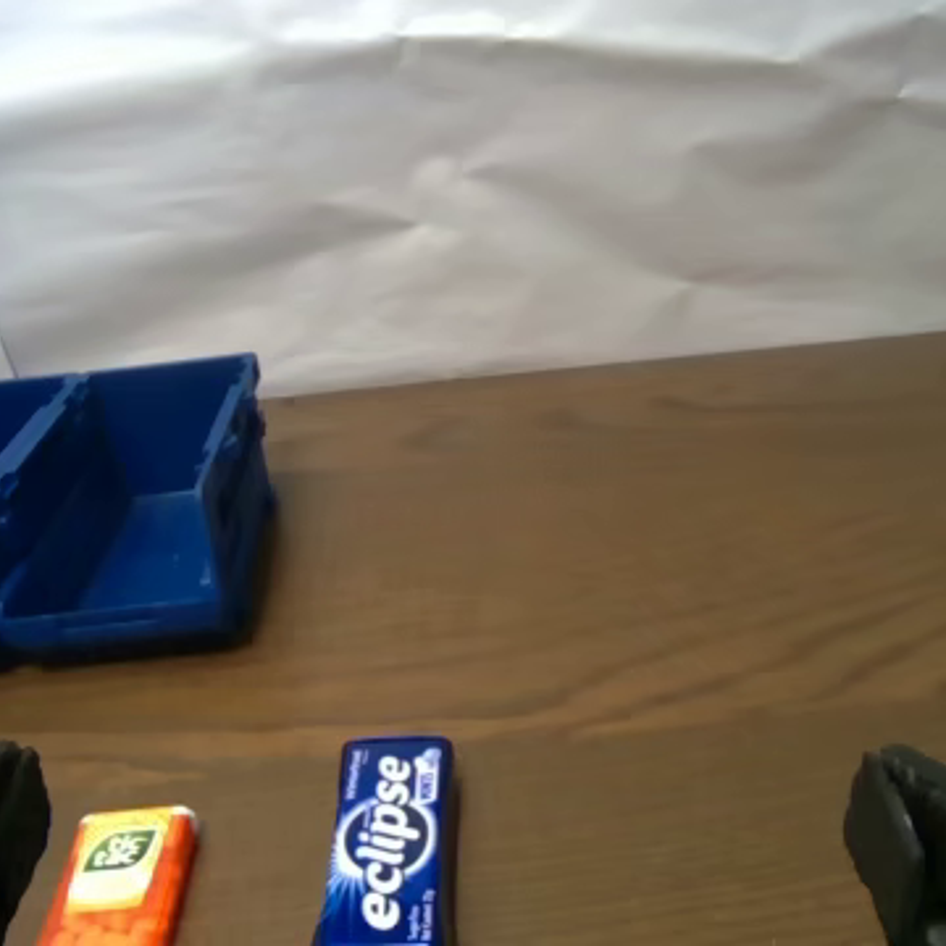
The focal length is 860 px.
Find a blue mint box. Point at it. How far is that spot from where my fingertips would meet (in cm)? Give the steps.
Where the fingertips would meet: at (460, 745), depth ≈ 9.9 cm
Blue mint box: at (395, 823), depth ≈ 26.7 cm
Ahead = object depth − fingertip depth = 26.7 − 9.9 = 16.8 cm
Right of the fingertips ≈ -2.0 cm
Down from the fingertips ≈ 7.6 cm
Distance = √(ahead² + right² + down²) = √(16.8² + (-2.0)² + 7.6²) = 18.5 cm
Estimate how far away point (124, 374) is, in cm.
46.9
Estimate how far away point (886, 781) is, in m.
0.093
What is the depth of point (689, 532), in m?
0.439
